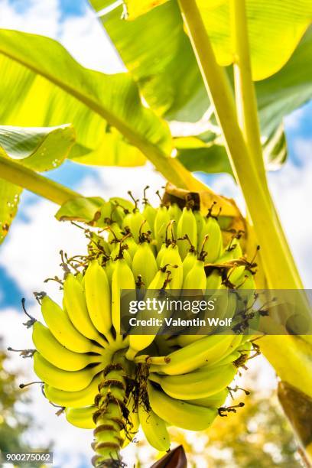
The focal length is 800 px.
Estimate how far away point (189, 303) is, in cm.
107.3
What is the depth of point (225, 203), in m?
1.34
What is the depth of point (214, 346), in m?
1.03
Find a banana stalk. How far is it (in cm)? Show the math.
Pixel: (109, 417)
Opposite edges: (105, 466), (115, 362)
Size in pixels = sqrt((115 - 105)**2 + (466 - 362)**2) = 104 px
True size ~ 12.4 cm
Depth = focal length * true size / size in pixels = 800 * 12.4 / 104 = 95.4 cm
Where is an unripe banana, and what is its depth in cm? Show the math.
Pixel: (150, 294)
Opposite edges: (131, 359), (162, 270)
Size in pixels = sqrt((162 - 131)**2 + (359 - 270)**2) = 94 px
True size ~ 12.3 cm
Depth = focal length * true size / size in pixels = 800 * 12.3 / 94 = 104.7 cm
